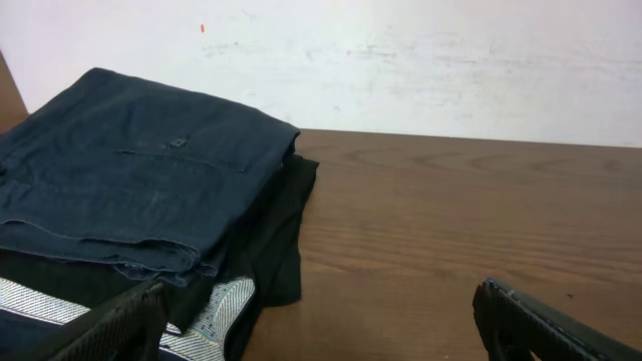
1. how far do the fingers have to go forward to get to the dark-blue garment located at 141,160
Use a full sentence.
The axial distance from the jaws to the dark-blue garment located at 141,160 is 0.181 m.
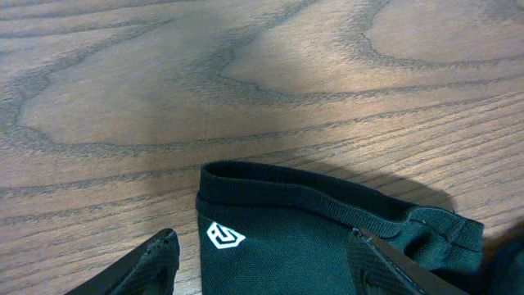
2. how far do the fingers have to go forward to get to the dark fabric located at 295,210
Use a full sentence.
The axial distance from the jaws to the dark fabric located at 295,210 is 0.038 m.
